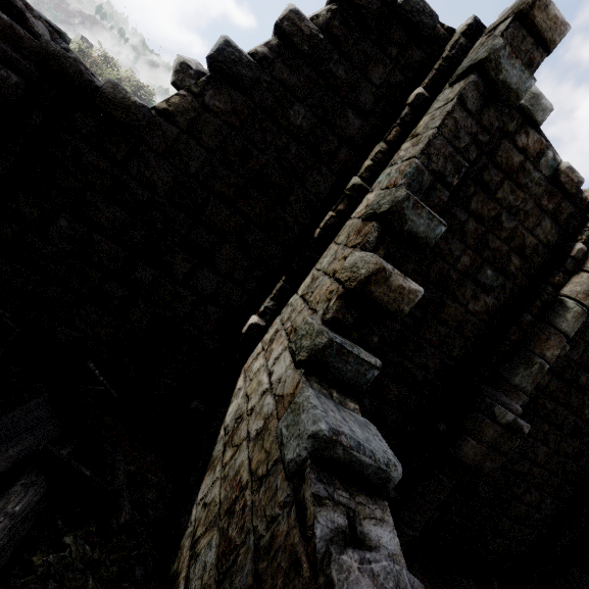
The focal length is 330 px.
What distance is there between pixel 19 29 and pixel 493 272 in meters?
7.68

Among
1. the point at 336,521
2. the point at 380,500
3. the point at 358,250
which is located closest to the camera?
the point at 336,521

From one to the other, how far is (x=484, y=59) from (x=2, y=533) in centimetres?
673

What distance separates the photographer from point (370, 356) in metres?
3.48

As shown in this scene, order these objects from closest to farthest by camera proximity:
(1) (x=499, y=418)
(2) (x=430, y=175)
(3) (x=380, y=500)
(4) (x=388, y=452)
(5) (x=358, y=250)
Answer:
(3) (x=380, y=500) < (4) (x=388, y=452) < (5) (x=358, y=250) < (2) (x=430, y=175) < (1) (x=499, y=418)

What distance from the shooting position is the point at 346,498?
7.23ft

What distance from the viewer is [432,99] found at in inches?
197

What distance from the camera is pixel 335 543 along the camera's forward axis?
1866 millimetres

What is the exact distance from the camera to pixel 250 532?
2387mm

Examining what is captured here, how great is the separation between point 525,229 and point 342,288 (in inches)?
185

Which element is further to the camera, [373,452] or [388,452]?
[388,452]

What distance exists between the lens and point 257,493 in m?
2.61

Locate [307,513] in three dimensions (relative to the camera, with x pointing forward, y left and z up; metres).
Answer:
(1.98, -0.08, -1.34)

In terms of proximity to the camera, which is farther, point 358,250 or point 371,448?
point 358,250

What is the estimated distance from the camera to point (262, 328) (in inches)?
204

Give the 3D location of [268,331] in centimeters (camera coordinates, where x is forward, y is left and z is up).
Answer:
(513, 40, -58)

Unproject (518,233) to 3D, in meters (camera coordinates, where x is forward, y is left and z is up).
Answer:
(6.07, -4.25, 1.16)

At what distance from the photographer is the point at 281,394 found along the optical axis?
131 inches

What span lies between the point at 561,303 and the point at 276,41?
669 centimetres

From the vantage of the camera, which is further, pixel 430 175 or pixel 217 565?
pixel 430 175

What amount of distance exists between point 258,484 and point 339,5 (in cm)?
621

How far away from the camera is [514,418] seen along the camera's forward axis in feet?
19.3

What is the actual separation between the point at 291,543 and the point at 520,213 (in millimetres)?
6593
